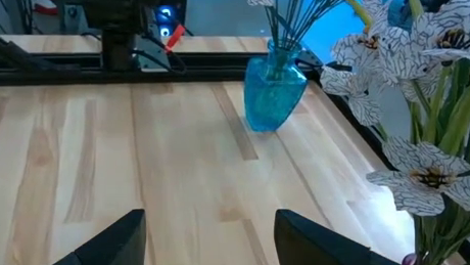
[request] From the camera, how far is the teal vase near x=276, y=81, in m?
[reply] around 0.441 m
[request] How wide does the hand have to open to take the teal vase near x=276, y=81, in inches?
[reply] around 3.3 in
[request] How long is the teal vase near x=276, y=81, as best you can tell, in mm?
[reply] around 120 mm
